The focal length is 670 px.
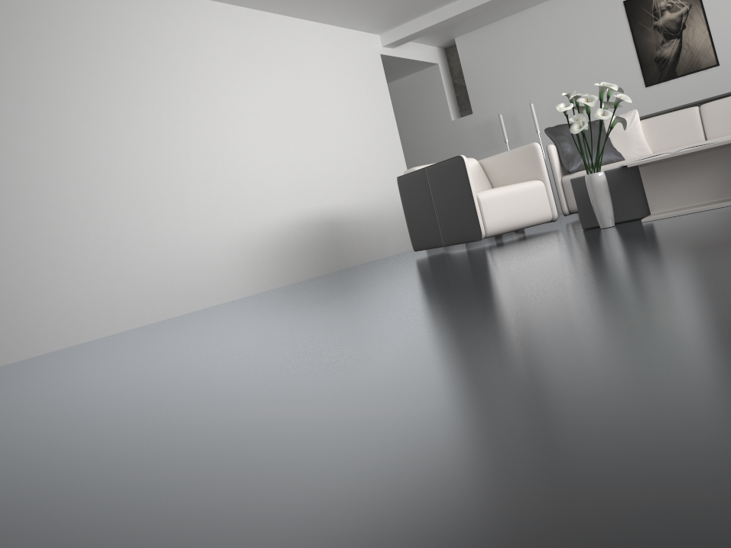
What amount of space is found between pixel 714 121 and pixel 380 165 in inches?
126

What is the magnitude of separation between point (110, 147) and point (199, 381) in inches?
132

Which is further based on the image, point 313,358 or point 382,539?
point 313,358

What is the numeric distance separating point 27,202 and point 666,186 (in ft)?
12.2

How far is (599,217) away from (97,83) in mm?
3382

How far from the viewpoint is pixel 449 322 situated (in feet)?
5.54

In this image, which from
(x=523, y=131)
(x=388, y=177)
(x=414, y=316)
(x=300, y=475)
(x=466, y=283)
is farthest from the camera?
(x=523, y=131)

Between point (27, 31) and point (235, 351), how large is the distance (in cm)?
324

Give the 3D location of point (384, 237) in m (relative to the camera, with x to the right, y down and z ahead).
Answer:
(0.19, -0.38, 7.00)

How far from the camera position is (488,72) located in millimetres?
8273

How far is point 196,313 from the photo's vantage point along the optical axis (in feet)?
15.0

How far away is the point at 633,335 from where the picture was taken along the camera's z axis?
43.6 inches

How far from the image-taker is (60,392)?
6.77 feet

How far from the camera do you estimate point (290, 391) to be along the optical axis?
129 centimetres

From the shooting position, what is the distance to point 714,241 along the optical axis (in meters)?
2.08

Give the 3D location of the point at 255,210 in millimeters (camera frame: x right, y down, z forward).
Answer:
(-916, -526, 5548)

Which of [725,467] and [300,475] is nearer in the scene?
[725,467]

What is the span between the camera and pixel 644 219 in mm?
3529

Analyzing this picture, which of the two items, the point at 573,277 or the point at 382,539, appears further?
the point at 573,277

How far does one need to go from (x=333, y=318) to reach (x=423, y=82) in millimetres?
7038

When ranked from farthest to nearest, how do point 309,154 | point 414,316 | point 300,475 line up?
point 309,154, point 414,316, point 300,475

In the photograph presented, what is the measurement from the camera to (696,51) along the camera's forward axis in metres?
6.93

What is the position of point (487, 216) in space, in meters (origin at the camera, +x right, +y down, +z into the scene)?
(0.85, -0.40, 4.67)
